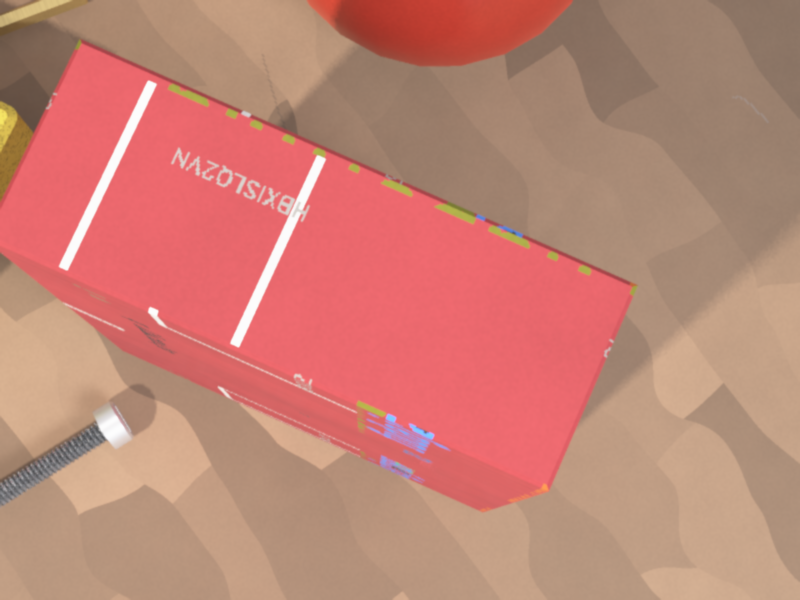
(1) Where along the depth axis is the box at (309, 283), counting from the camera?
A. 5.7 in
B. 11.7 in
Solution: B. 11.7 in
(2) please estimate depth for the surface at (299, 348)
A. 11.7 in
B. 7.4 in
C. 18.5 in
Solution: A. 11.7 in
(3) checking depth order, the surface at (357, 172) or the surface at (450, 152) nearer the camera?
A. the surface at (450, 152)
B. the surface at (357, 172)
Solution: B. the surface at (357, 172)
